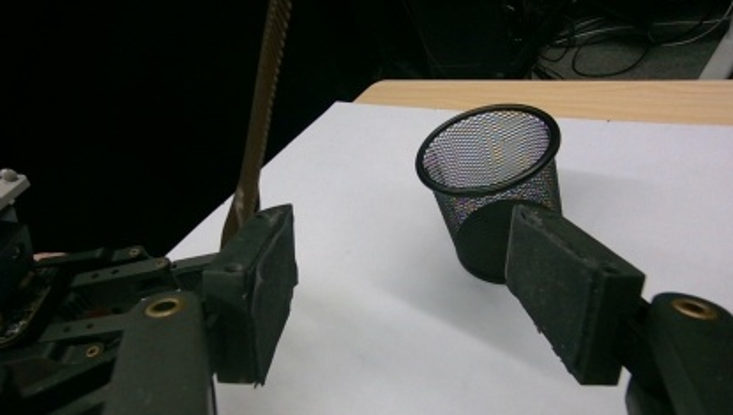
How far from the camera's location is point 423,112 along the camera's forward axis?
19.54 inches

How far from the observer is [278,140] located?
1.44m

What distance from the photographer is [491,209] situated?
22.8 centimetres

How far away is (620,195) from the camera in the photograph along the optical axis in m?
0.29

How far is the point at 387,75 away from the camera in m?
1.56

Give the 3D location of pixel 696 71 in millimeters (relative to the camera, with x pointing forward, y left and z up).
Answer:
(1256, -1093, 451)

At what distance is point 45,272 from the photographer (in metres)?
0.20

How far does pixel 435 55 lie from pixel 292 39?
2.109ft

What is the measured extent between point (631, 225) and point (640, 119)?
0.15 metres

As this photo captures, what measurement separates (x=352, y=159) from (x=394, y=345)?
0.26m

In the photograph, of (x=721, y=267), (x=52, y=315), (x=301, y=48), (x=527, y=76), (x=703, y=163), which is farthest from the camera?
(x=527, y=76)

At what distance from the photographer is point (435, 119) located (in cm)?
47.1

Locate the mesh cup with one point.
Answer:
(490, 173)

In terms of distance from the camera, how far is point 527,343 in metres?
0.24

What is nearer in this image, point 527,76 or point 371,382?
point 371,382

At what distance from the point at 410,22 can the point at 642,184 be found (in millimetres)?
1400

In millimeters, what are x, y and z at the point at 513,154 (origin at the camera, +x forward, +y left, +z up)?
(266, -102, 37)

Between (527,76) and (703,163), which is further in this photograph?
(527,76)
